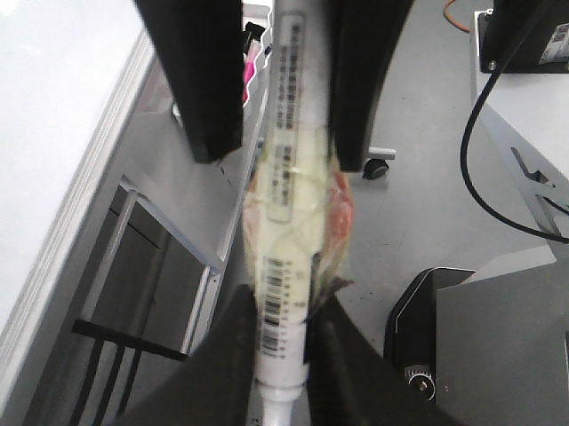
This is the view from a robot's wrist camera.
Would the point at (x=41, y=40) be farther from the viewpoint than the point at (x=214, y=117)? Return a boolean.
True
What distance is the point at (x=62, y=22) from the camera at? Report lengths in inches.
13.1
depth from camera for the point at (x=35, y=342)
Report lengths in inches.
11.4
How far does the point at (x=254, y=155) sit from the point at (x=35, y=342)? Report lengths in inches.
23.6
